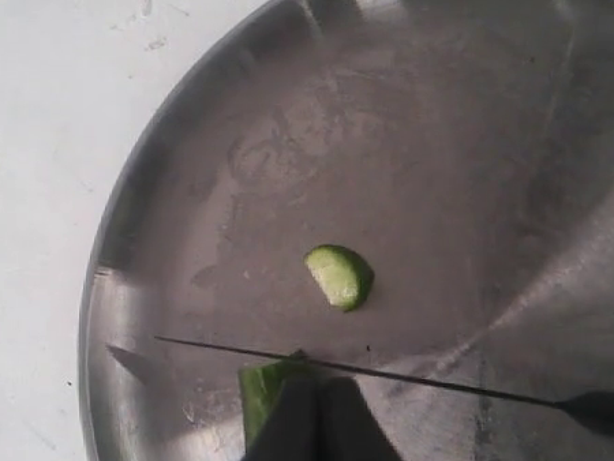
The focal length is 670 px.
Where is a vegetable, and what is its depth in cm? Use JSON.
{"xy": [341, 272], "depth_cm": 21.8}
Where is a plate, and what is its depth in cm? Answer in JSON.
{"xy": [517, 127], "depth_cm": 22.1}
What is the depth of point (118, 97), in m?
0.26
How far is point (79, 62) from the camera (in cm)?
26.1
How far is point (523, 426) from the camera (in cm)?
20.5
